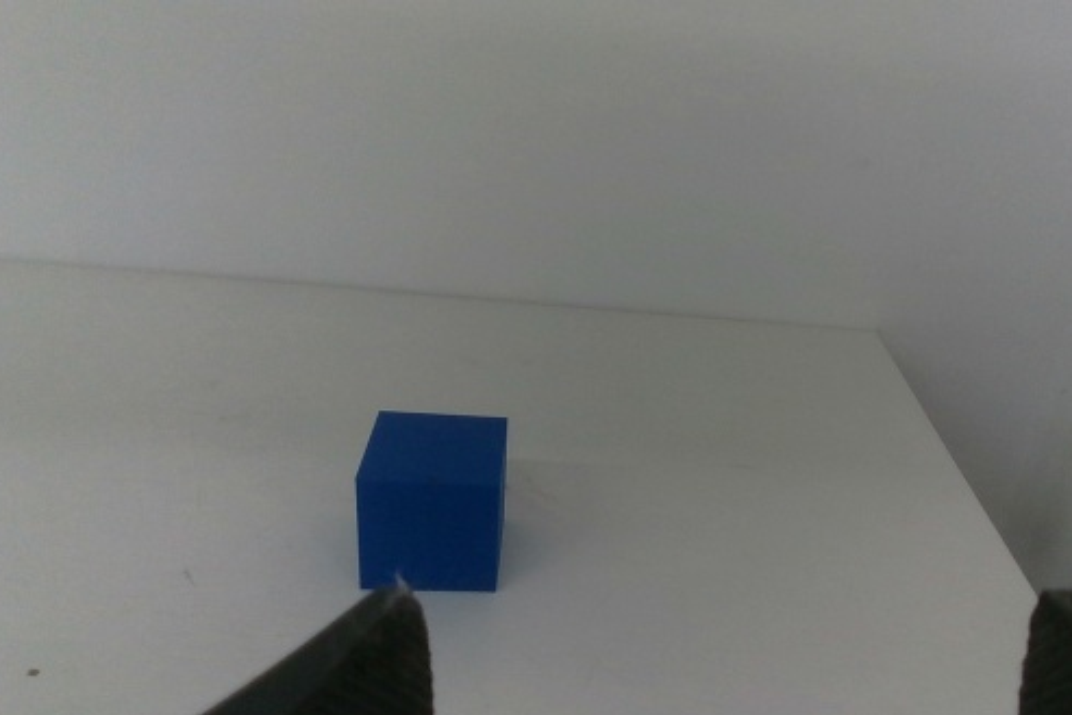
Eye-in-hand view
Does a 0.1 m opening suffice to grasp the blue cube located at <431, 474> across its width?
yes

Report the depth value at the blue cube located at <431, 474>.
14.3 in

